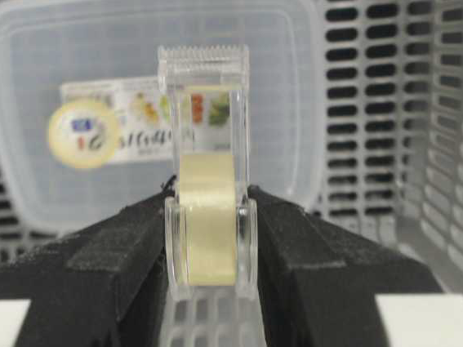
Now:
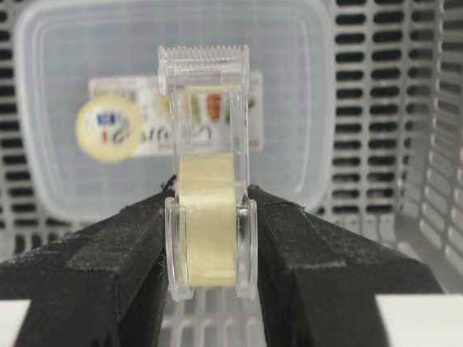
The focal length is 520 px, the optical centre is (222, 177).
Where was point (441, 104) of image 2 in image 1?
[441, 99]
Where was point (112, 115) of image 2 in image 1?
[87, 121]
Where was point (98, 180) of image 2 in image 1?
[77, 191]
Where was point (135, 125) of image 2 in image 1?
[112, 130]
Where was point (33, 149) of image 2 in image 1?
[8, 159]
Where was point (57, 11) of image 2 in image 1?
[27, 12]
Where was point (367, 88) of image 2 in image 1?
[362, 86]
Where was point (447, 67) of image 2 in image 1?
[447, 60]
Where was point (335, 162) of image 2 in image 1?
[330, 163]
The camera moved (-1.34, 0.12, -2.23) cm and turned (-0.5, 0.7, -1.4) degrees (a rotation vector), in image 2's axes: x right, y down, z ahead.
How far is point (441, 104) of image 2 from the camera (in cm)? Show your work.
In image 1: (441, 99)
Lens distortion: small
Without the rotation = (441, 99) rotated by (0.5, -0.7, 1.4) degrees = (436, 100)
Parallax in x = 436 - 441 = -5 px, too small to triangulate
Estimated depth ≈ 38.6 cm
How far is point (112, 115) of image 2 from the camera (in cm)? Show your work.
In image 1: (87, 121)
Lens distortion: small
Without the rotation = (87, 121) rotated by (0.5, -0.7, 1.4) degrees = (82, 113)
Parallax in x = 82 - 112 = -30 px
Pixels from centre = 82 - 222 = -140 px
Depth = (focal length · move right - pixels from centre · move ahead) / parallax = (520 · (-1.34) - (-140) · (-2.23)) / (-30) = (-696.8 - 312.2) / (-30) = -1009 / (-30) = 33.6 cm
